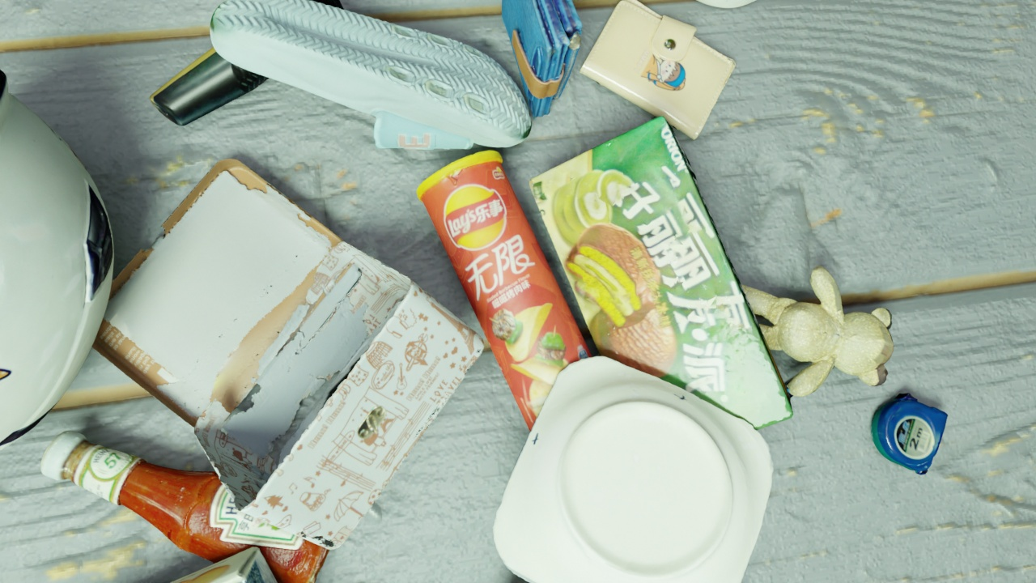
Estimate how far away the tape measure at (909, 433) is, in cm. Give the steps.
Edges: (873, 413), (939, 446)
True size across the line of sight ≈ 6.0 cm
Size in pixels = sqrt((939 - 873)^2 + (446 - 413)^2) = 74 px
Focal length ≈ 740 px
Distance from the camera = focal length * true size / size in pixels = 740 * 6.0 / 74 = 60.0 cm
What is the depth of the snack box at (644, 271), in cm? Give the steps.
Edges: (626, 131), (755, 427)
True size across the line of sight ≈ 24.7 cm
Size in pixels = sqrt((755 - 626)^2 + (427 - 131)^2) = 323 px
Distance from the camera = focal length * true size / size in pixels = 740 * 24.7 / 323 = 56.6 cm
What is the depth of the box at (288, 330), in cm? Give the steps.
Edges: (134, 258), (407, 456)
True size across the line of sight ≈ 24.4 cm
Size in pixels = sqrt((407 - 134)^2 + (456 - 258)^2) = 337 px
Distance from the camera = focal length * true size / size in pixels = 740 * 24.4 / 337 = 53.6 cm
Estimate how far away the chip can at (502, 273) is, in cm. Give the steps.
Edges: (442, 167), (550, 391)
True size across the line of sight ≈ 19.1 cm
Size in pixels = sqrt((550 - 442)^2 + (391 - 167)^2) = 249 px
Distance from the camera = focal length * true size / size in pixels = 740 * 19.1 / 249 = 56.8 cm
